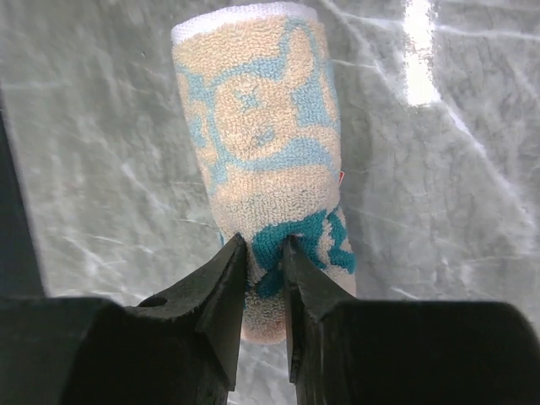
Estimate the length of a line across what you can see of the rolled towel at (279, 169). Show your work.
Physical size ≈ 5.7 cm
Edge pixels: (204, 184), (340, 157)
Size in pixels = √((340 − 204)² + (184 − 157)²) = 139 px
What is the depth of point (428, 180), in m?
0.16
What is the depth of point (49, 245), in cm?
23.9
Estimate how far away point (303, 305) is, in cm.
7.3
